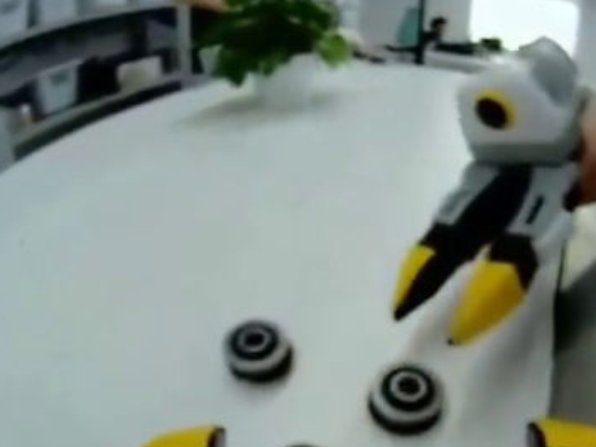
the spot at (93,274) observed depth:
319 mm.
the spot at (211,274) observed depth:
304 mm.
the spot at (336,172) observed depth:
469 mm.
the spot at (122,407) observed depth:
194 mm.
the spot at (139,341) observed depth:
243 mm.
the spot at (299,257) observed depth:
317 mm.
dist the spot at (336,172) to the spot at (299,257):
187 mm.
